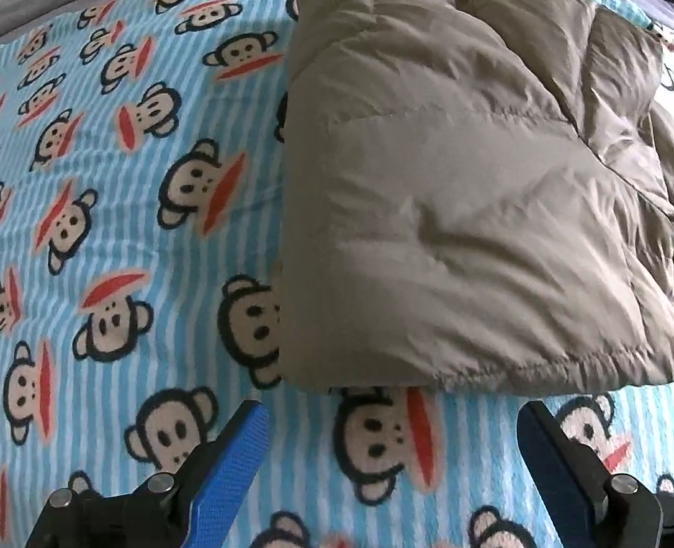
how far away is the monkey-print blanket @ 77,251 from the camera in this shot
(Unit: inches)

Looks like 10.7in.

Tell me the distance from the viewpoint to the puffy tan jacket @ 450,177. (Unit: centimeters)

Close to 15.9cm.

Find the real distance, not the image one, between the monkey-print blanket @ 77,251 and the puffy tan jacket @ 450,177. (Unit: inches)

Roughly 11.6in in a straight line.

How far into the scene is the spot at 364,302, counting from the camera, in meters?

Roughly 0.155m.

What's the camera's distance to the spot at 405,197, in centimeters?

The camera is 16.1cm from the spot at 405,197.

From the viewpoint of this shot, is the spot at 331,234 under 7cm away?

no

